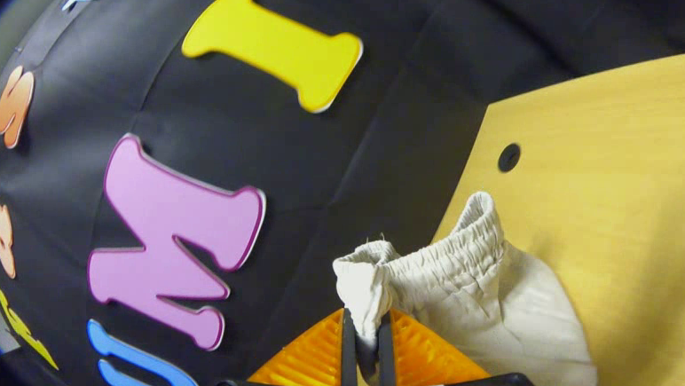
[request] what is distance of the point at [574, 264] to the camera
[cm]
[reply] 22.2
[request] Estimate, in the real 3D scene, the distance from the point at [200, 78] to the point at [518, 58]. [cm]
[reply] 71.1
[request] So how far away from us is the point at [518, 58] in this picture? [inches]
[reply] 21.0
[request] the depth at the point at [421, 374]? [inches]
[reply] 3.0
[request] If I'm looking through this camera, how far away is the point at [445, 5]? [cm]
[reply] 48.8
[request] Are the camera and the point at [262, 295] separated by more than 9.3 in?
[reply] Yep.
